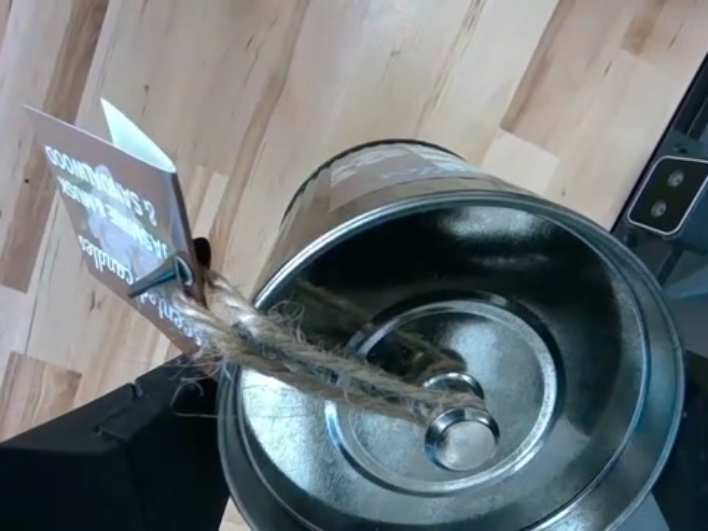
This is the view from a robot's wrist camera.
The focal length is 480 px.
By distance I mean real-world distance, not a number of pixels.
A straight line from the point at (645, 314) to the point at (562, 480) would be 4 cm long.
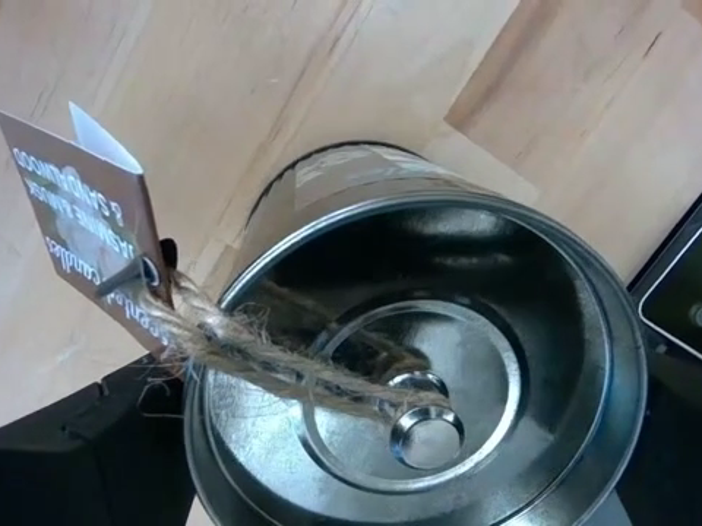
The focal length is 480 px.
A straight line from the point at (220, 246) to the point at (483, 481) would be 11 cm long.
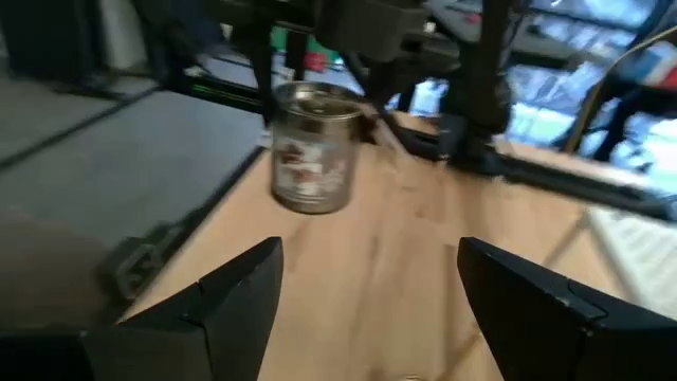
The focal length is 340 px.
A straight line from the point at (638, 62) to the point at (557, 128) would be 131 cm long.
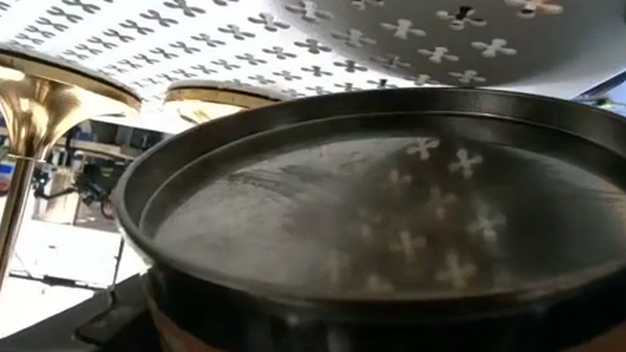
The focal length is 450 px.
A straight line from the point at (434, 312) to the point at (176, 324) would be 4 cm long.
